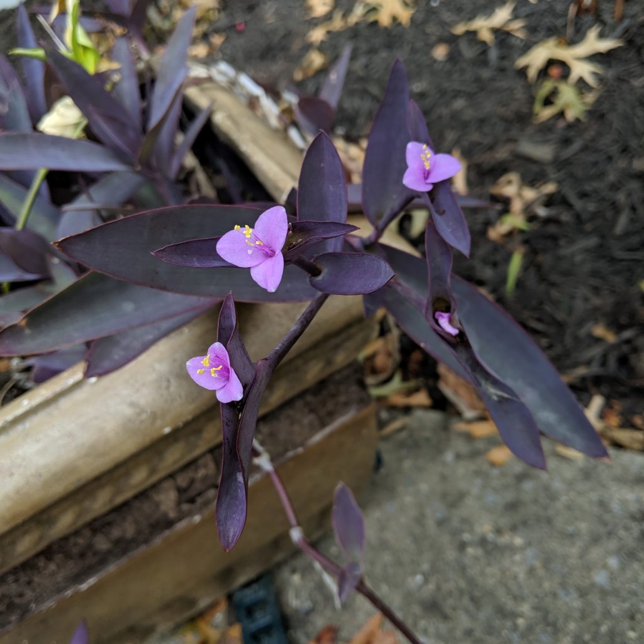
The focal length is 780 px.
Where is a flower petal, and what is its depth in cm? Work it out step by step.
Location: (239, 250)
Endpoints: (219, 240), (261, 261)
Apparent size = sqrt((261 - 219)**2 + (261 - 240)**2) = 47 px
Real size ~ 1.7 cm
Depth = focal length * real size / apparent size = 780 * 1.7 / 47 = 28.2 cm
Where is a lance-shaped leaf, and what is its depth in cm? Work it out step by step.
Location: (167, 230)
Endpoints: (59, 241), (304, 276)
Apparent size = sqrt((304 - 59)**2 + (276 - 241)**2) = 247 px
Real size ~ 10.4 cm
Depth = focal length * real size / apparent size = 780 * 10.4 / 247 = 32.8 cm
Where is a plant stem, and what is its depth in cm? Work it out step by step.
Location: (295, 331)
Endpoints: (270, 365), (325, 293)
Apparent size = sqrt((325 - 270)**2 + (365 - 293)**2) = 91 px
Real size ~ 3.6 cm
Depth = focal length * real size / apparent size = 780 * 3.6 / 91 = 30.9 cm
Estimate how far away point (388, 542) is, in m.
0.572
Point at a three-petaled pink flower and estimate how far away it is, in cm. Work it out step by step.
Location: (259, 247)
Endpoints: (251, 276), (269, 208)
Apparent size = sqrt((269 - 251)**2 + (276 - 208)**2) = 70 px
Real size ~ 2.5 cm
Depth = focal length * real size / apparent size = 780 * 2.5 / 70 = 27.9 cm
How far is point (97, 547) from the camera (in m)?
0.412
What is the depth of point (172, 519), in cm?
43.2
